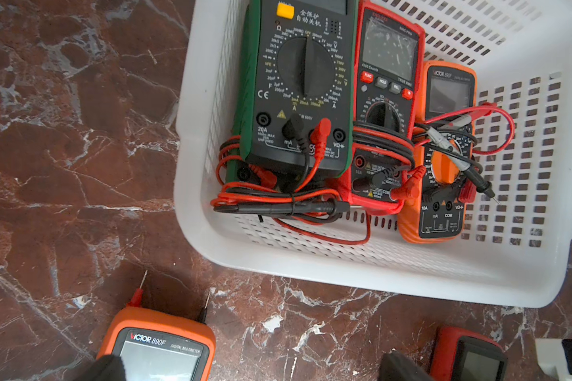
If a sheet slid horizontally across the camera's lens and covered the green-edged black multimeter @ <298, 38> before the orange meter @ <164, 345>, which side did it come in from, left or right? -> right
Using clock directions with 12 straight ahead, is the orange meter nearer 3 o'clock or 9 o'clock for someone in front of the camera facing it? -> 3 o'clock
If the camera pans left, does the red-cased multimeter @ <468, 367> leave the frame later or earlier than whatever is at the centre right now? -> earlier
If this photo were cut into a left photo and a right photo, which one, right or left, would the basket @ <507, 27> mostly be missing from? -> left
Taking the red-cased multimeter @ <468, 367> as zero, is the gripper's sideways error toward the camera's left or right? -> left
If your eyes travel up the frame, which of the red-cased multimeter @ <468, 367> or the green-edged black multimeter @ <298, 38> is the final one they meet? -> the green-edged black multimeter
